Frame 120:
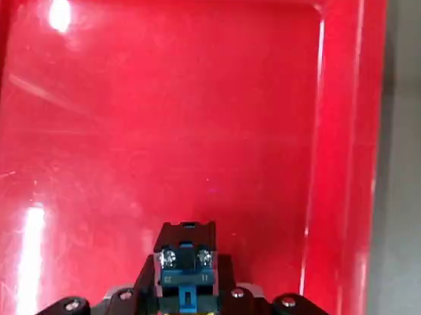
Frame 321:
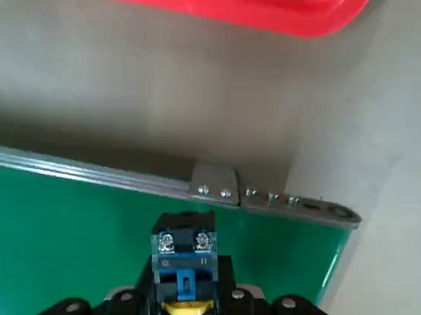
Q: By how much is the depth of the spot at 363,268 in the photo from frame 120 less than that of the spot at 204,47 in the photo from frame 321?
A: 69 millimeters
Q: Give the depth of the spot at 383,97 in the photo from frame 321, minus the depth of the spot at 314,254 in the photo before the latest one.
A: 56 millimeters
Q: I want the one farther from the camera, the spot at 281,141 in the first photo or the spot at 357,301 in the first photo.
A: the spot at 281,141 in the first photo
